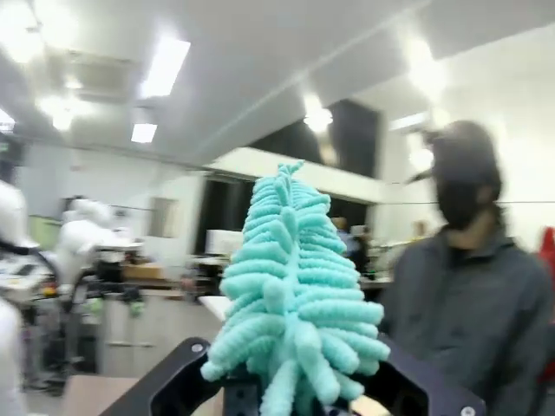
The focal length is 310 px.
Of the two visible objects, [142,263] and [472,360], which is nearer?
[472,360]

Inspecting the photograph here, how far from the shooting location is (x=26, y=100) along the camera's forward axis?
2.624 meters

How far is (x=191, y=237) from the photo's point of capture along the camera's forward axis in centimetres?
612.2

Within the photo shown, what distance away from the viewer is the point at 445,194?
25.55 inches

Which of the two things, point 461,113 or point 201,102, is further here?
point 461,113

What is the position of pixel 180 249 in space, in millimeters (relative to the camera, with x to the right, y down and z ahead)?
(-1941, 650, 6032)

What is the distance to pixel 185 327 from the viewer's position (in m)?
3.706

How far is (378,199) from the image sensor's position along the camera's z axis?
25.055 feet

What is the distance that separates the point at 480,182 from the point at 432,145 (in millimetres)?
152

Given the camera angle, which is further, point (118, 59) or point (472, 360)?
point (118, 59)

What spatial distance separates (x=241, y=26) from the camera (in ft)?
6.013

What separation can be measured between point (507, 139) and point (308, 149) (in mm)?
4276

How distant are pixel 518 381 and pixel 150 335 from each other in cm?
350.3

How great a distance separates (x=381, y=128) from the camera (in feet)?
25.249

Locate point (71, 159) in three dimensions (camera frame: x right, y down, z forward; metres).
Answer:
(-3.862, -1.082, 4.894)

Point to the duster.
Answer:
[295, 295]

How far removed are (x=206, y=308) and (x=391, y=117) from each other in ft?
20.441

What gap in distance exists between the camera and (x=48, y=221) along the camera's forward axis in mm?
2597
